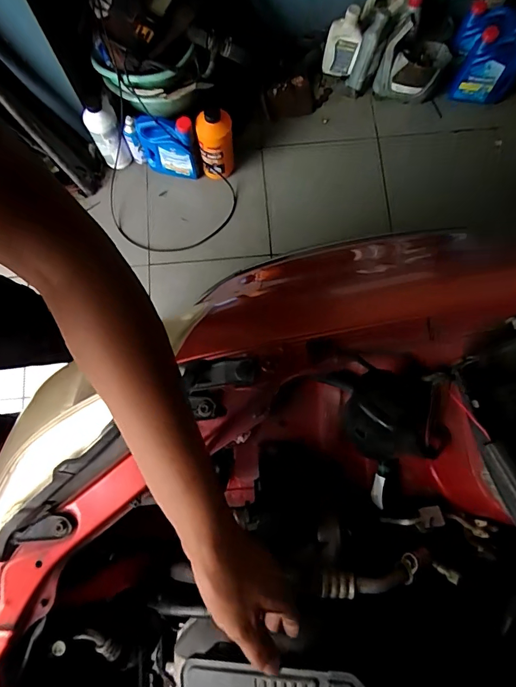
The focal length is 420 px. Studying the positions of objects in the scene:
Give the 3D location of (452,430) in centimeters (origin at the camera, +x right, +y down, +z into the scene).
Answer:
(21.4, 9.6, 48.5)

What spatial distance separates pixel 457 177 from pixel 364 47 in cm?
53.4

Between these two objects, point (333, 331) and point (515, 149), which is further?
point (515, 149)

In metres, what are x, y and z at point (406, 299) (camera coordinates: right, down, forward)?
(0.143, -0.044, 0.419)

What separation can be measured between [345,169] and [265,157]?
27.0cm

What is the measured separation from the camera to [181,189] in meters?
1.340

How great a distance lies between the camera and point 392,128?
135.2cm

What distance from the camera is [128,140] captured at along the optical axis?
4.036ft

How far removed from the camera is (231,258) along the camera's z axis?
52.77 inches

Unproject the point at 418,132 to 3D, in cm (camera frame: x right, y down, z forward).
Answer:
(50.4, -67.5, 134.9)

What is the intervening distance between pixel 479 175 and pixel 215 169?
34.84 inches

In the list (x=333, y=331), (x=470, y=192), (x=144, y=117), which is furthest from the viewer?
(x=470, y=192)

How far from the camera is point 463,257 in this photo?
1.525 ft

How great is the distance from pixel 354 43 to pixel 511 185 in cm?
70.2

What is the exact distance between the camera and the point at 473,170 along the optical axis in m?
1.427

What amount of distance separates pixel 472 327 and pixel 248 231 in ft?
3.280

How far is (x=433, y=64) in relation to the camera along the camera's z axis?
1.203 metres

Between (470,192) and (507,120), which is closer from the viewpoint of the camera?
(507,120)

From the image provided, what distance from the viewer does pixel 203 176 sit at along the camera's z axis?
1.317 meters

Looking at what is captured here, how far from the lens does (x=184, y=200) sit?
1.343 meters

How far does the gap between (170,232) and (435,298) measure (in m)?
1.101

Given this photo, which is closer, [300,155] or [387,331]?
[387,331]

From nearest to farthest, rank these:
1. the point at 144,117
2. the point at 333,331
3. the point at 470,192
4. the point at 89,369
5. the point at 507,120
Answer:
1. the point at 89,369
2. the point at 333,331
3. the point at 144,117
4. the point at 507,120
5. the point at 470,192
